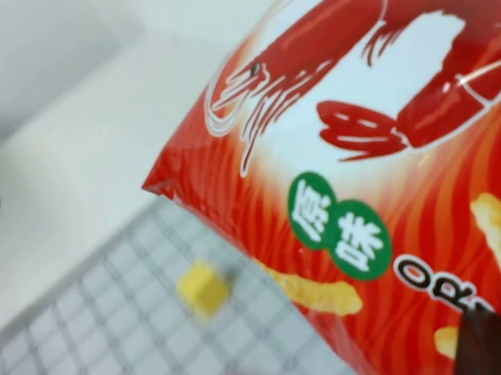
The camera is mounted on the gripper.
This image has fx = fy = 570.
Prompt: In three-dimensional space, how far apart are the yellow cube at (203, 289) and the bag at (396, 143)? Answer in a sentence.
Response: I'd say 47.3 centimeters.

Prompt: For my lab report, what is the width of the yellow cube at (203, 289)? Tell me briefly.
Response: Something like 4.7 centimeters.

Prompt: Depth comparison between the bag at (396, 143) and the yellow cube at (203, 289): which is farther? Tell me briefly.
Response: Farther: the yellow cube

